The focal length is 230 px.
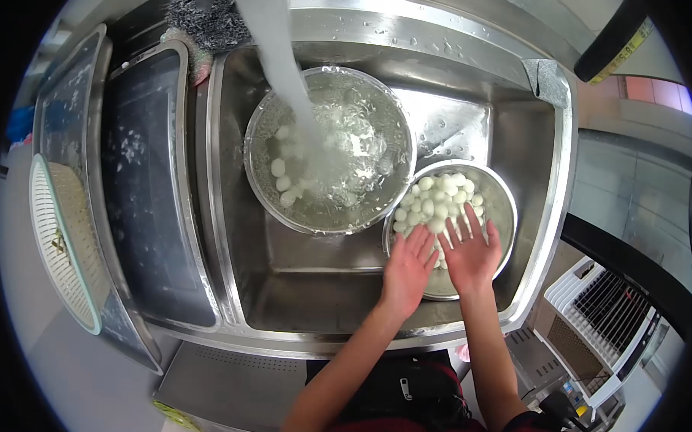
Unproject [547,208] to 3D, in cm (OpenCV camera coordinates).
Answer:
(35.5, -1.3, 29.7)

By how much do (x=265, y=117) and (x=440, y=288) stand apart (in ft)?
1.518

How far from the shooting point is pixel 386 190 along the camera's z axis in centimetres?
38.2

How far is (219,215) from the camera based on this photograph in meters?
0.267

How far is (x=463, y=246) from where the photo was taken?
33.5 cm

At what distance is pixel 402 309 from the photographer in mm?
283

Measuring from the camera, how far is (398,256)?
0.297m

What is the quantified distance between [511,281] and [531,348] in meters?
1.532

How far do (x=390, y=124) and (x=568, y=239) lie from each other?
17.26 inches

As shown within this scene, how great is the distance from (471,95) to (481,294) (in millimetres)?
402

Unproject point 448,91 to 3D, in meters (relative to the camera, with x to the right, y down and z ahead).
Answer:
(0.209, -0.257, 0.396)

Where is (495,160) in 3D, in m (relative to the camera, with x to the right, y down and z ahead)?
(0.326, -0.122, 0.426)

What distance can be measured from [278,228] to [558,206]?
0.544m

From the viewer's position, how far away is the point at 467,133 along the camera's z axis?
0.440 metres

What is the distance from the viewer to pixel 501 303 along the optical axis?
1.243 feet

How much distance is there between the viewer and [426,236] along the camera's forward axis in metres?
0.357

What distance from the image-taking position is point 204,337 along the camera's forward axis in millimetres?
332
